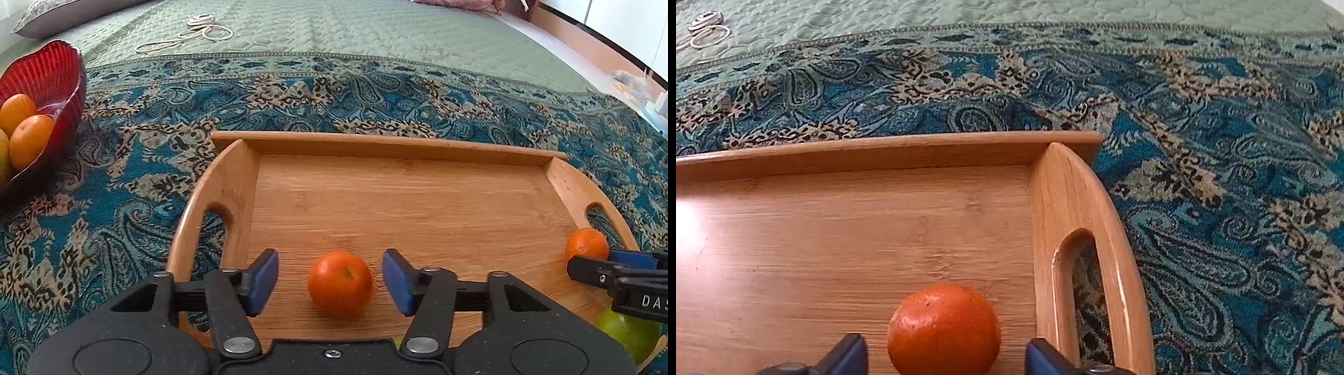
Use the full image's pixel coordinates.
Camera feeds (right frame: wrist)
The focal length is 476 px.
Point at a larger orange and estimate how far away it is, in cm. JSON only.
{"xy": [944, 345], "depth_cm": 13.5}
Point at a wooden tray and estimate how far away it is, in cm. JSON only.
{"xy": [802, 231], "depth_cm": 24.5}
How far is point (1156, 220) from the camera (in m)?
0.229
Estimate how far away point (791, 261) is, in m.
0.230
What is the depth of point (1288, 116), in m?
0.280
